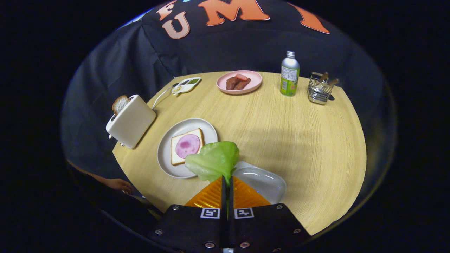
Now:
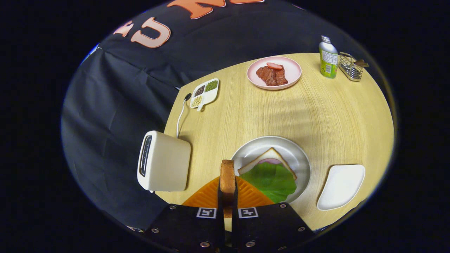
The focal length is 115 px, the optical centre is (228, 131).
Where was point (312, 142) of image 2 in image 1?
[233, 136]
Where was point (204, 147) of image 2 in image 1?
[162, 120]
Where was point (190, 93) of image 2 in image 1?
[178, 83]
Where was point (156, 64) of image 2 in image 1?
[169, 51]
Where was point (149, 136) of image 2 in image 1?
[132, 97]
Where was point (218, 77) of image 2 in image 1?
[202, 77]
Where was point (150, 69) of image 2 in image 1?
[162, 54]
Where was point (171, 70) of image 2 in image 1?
[177, 61]
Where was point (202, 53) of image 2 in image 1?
[204, 55]
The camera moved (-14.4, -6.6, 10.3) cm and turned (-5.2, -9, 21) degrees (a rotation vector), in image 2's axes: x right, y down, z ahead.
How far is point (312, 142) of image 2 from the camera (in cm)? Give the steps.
Same point in image 1: (233, 136)
Lens distortion: too large to triangulate
Estimated depth ≈ 22.5 cm
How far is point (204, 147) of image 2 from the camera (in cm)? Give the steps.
Same point in image 1: (162, 120)
Lens distortion: too large to triangulate
Estimated depth ≈ 39.4 cm
